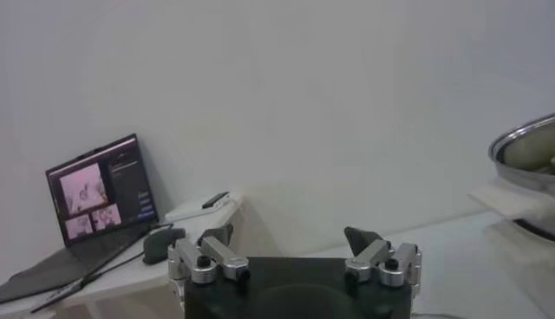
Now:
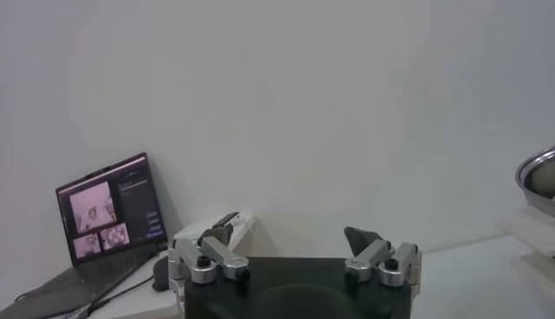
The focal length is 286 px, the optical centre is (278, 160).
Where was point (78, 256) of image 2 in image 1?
[70, 236]
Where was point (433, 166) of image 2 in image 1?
[417, 145]
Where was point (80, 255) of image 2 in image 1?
[72, 236]
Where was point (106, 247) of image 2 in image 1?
[98, 228]
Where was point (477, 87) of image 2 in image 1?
[460, 67]
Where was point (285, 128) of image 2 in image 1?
[274, 109]
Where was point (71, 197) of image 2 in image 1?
[61, 179]
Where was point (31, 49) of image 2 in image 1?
[13, 28]
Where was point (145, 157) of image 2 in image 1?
[135, 138]
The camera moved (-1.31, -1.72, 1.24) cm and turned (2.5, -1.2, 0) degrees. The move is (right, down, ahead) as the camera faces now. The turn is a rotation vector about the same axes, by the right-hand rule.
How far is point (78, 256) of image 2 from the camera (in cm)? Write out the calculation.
Match in image 1: (70, 236)
Lens distortion: small
Without the rotation = (70, 236) rotated by (-2.5, 1.2, 0) degrees = (76, 248)
Disparity in y = 248 - 256 = -8 px, too small to triangulate
Depth ~ 85.0 cm
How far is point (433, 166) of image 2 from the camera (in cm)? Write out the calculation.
Match in image 1: (417, 145)
Lens distortion: small
Without the rotation = (417, 145) rotated by (-2.5, 1.2, 0) degrees = (424, 157)
Disparity in x = 424 - 433 = -9 px, too small to triangulate
Depth ~ 62.1 cm
